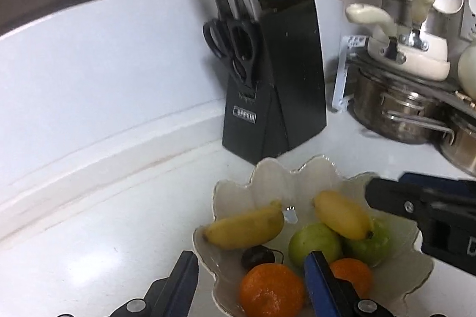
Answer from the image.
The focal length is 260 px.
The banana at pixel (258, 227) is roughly 29mm across.
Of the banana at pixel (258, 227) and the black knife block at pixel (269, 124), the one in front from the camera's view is the banana.
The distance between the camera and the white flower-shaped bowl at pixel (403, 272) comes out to 186mm.
